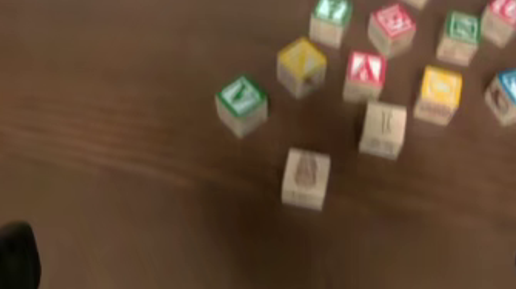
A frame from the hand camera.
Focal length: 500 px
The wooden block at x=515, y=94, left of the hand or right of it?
Right, I think.
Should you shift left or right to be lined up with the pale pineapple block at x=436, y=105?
For the pale pineapple block at x=436, y=105, it's right.
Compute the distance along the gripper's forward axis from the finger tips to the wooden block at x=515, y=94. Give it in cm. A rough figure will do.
28 cm.
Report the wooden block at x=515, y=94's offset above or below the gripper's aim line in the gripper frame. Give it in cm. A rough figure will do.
In gripper coordinates, the vertical correction needed to align with the wooden block at x=515, y=94 is 12 cm down.
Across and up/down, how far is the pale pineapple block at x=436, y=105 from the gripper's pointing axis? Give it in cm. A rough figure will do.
Go 13 cm to the right and 12 cm down.
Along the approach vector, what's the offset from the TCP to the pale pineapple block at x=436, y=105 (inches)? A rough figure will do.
I'd say 11 in.
